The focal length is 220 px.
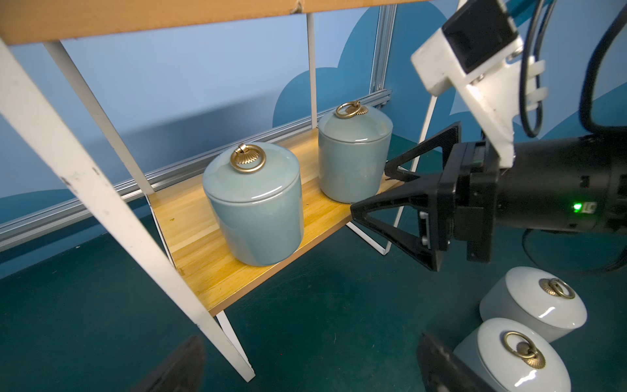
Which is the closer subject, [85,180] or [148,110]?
[85,180]

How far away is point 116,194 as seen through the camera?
0.096m

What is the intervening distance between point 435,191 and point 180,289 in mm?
168

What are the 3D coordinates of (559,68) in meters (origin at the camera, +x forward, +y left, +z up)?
(0.449, -0.511, 0.273)

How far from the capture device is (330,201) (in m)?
0.252

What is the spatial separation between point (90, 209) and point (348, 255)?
1.135 ft

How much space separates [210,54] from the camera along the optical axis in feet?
1.467

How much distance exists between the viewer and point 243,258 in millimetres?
186

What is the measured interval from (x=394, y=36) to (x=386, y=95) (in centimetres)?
14.9

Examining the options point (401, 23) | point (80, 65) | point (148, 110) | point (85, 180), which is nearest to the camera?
point (85, 180)

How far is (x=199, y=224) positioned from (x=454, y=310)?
0.362m

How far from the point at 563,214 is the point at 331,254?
0.299m

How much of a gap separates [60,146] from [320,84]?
66.1 centimetres

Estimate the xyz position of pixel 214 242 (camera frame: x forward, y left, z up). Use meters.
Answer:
(0.219, 0.095, -0.030)

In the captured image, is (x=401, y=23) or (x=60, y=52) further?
(x=401, y=23)

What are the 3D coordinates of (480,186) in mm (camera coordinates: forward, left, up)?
(125, -98, 13)

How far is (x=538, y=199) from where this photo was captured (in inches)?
4.80

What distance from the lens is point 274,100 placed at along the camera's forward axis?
0.585 metres

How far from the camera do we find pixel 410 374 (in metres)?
0.271

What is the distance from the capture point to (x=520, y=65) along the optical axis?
113mm

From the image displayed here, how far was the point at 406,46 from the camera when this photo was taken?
64.0 centimetres

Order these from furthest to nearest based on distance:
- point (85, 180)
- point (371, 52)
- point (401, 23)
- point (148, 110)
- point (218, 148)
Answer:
point (371, 52)
point (401, 23)
point (218, 148)
point (148, 110)
point (85, 180)
